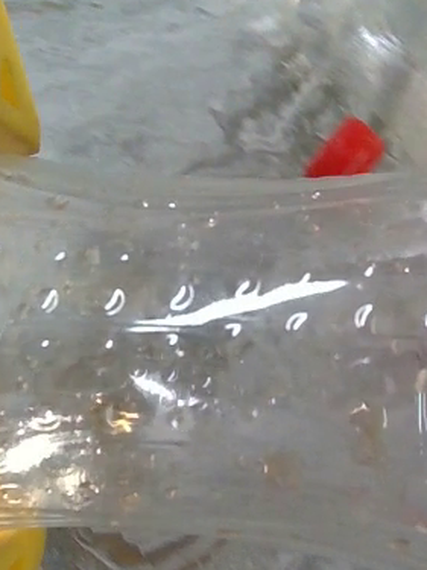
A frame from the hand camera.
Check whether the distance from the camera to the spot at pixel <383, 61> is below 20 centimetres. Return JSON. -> {"value": false}
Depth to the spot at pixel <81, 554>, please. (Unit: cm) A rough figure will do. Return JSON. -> {"value_cm": 17}
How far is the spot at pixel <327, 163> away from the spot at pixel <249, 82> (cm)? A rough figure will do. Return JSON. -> {"value_cm": 7}
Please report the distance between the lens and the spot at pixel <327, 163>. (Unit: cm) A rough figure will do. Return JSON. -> {"value_cm": 23}
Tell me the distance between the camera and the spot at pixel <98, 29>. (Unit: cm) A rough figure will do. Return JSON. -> {"value_cm": 25}
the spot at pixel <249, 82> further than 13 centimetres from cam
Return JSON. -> {"value": true}
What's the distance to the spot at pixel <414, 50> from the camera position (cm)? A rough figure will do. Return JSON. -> {"value_cm": 33}
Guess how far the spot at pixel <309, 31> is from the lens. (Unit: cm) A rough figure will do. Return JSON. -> {"value_cm": 30}
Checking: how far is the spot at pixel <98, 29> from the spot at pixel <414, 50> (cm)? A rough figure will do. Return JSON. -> {"value_cm": 18}
